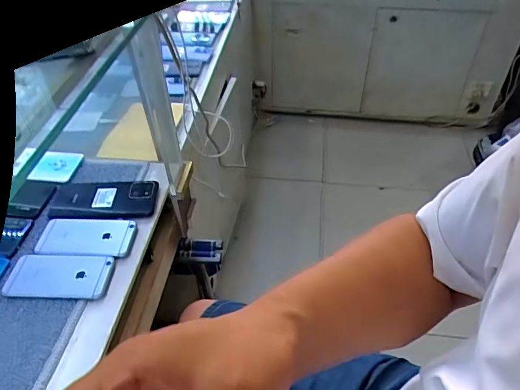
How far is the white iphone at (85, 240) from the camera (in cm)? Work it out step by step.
Edge pixels: (41, 235), (134, 239)
True span across the line of sight ≈ 13.6 cm
Span in the image = √((134 - 41)² + (239 - 235)²) = 93 px
Focal length ≈ 420 px
Depth = focal length × true span / span in the image = 420 × 13.6 / 93 = 61.4 cm
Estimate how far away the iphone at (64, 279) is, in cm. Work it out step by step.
Edge pixels: (9, 275), (111, 277)
True span across the line of sight ≈ 13.7 cm
Span in the image = √((111 - 9)² + (277 - 275)²) = 102 px
Depth = focal length × true span / span in the image = 420 × 13.7 / 102 = 56.4 cm
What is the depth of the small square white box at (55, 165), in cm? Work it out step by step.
Edge pixels: (27, 179), (83, 155)
True span across the line of sight ≈ 10.4 cm
Span in the image = √((83 - 27)² + (179 - 155)²) = 61 px
Depth = focal length × true span / span in the image = 420 × 10.4 / 61 = 71.6 cm
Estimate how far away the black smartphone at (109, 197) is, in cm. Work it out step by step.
Edge pixels: (51, 201), (156, 199)
True span across the line of sight ≈ 16.5 cm
Span in the image = √((156 - 51)² + (201 - 199)²) = 105 px
Depth = focal length × true span / span in the image = 420 × 16.5 / 105 = 66.0 cm
